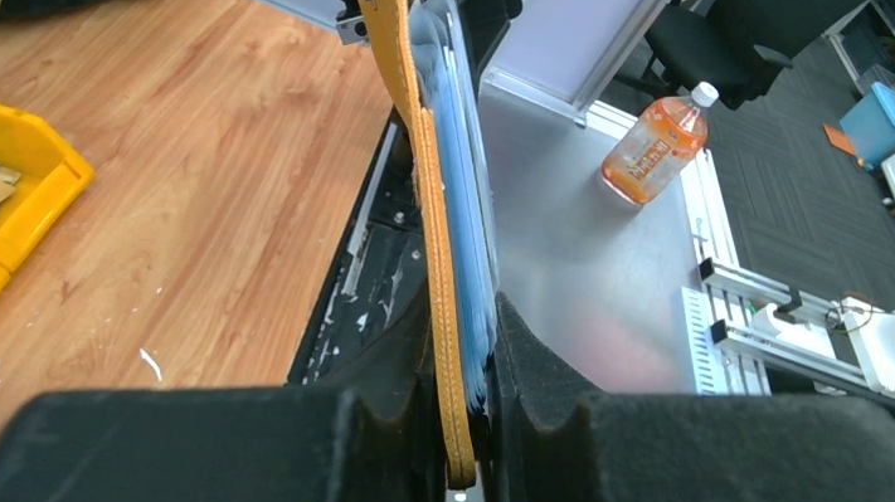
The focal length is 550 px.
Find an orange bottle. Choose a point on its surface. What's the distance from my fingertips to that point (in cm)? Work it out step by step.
Where the fingertips would meet: at (469, 291), depth ≈ 14.9 cm
Orange bottle: at (664, 141), depth ≈ 75.9 cm
Ahead = object depth - fingertip depth = 75.9 - 14.9 = 61.0 cm
Right of the fingertips ≈ 27.0 cm
Down from the fingertips ≈ -13.3 cm
Total distance = √(ahead² + right² + down²) = √(61.0² + 27.0² + (-13.3)²) = 68.0 cm
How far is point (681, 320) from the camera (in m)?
0.750
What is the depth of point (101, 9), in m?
0.668
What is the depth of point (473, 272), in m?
0.093
